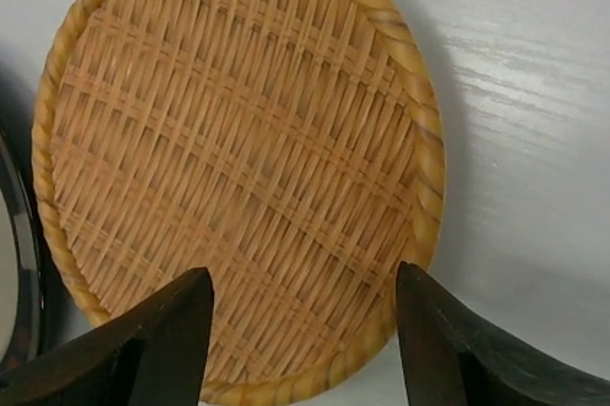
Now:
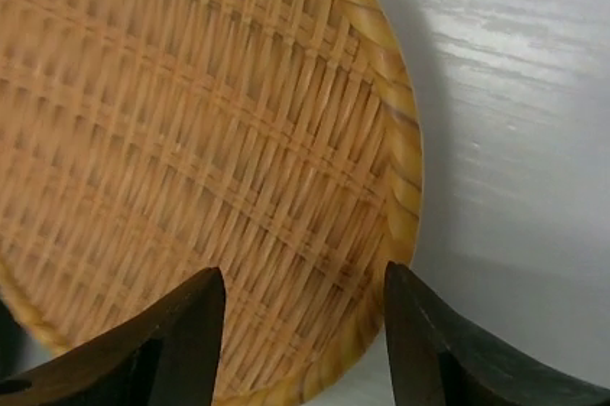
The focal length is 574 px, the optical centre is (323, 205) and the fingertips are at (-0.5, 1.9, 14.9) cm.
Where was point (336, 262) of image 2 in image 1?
[365, 262]
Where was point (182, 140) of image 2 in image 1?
[236, 151]
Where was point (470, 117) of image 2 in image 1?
[489, 140]
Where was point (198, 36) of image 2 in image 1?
[257, 62]
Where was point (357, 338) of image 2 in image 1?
[381, 331]
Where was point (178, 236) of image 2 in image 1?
[225, 236]
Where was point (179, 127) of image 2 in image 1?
[234, 140]
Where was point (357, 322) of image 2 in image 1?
[381, 317]
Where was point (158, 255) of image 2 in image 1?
[206, 252]
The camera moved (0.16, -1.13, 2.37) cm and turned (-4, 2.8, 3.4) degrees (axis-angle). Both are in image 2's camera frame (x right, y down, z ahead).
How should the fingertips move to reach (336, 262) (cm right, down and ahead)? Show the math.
In image 1: (365, 262)
Lens distortion: small
Without the rotation = (365, 262) rotated by (4, -2.8, -3.4) degrees = (339, 220)
Disparity in y = 220 − 262 = -42 px
Pixels from centre = 220 − 205 = 15 px
Depth = (focal length × move down − pixels from centre × move ahead) / disparity = (574 × (-1.13) − 15 × 2.37) / (-42) = (-648.62 − 35.55) / (-42) = -684.17 / (-42) = 16.3 cm
Right of the camera = (x − centre x) × depth / focal length = (336 − 323) × 16.3 / 574 = 0.4 cm
Down from the camera = (y − centre y) × depth / focal length = (262 − 205) × 16.3 / 574 = 1.6 cm
Offset = (right, down, depth) − fingertips = (0.4, 1.6, 16.3) − (-0.5, 1.9, 14.9) = (0.9, -0.3, 1.4) cm
Between the fingers? maybe
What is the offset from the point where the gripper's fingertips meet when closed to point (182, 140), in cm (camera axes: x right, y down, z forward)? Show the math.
In image 1: (236, 151)
Lens distortion: small
Without the rotation = (236, 151) rotated by (4, -2.8, -3.4) degrees = (202, 116)
Disparity in y = 116 − 140 = -24 px
Pixels from centre = 116 − 205 = -89 px
Depth = (focal length × move down − pixels from centre × move ahead) / disparity = (574 × (-1.13) − (-89) × 2.37) / (-24) = (-648.62 − (-210.93)) / (-24) = -437.69 / (-24) = 18.2 cm
Right of the camera = (x − centre x) × depth / focal length = (182 − 323) × 18.2 / 574 = -4.5 cm
Down from the camera = (y − centre y) × depth / focal length = (140 − 205) × 18.2 / 574 = -2.1 cm
Offset = (right, down, depth) − fingertips = (-4.5, -2.1, 18.2) − (-0.5, 1.9, 14.9) = (-4.0, -4.0, 3.3) cm
Between the fingers? no
